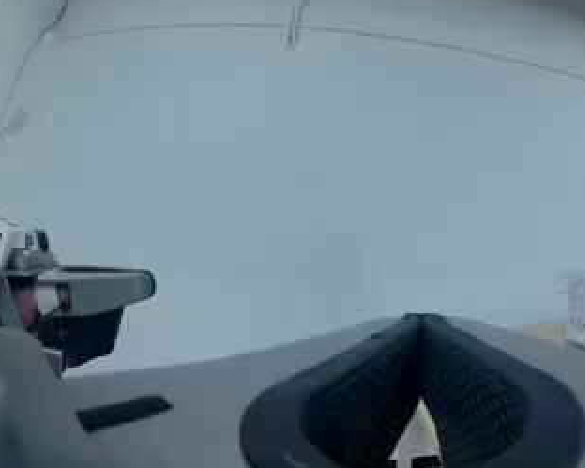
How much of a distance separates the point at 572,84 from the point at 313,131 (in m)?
1.564

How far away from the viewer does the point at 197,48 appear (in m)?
1.352

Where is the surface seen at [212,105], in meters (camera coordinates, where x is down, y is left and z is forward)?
(-0.569, 0.399, 1.325)

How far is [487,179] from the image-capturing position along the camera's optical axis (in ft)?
3.549

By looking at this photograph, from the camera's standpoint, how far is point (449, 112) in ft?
3.657

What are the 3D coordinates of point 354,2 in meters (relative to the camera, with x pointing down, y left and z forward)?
(-1.205, -0.224, 1.208)

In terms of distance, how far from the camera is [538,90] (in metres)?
1.005

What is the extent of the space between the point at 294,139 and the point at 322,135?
126 millimetres

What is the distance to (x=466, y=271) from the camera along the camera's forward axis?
1.109m

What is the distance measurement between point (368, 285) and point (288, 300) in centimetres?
33.4

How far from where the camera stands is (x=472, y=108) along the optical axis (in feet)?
3.578

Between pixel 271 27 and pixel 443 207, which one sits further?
pixel 271 27

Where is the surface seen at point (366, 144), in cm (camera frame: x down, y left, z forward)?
(-38.6, -30.5, 119.2)

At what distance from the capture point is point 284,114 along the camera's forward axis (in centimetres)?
126.2

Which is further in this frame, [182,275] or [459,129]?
[182,275]

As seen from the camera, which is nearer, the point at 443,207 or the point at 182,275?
the point at 443,207

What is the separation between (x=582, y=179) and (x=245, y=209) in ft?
5.668

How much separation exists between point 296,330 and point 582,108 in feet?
6.394

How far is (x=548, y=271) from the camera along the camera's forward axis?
1021 mm

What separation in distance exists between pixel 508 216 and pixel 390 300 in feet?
2.221

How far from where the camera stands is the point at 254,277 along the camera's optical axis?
1.283m
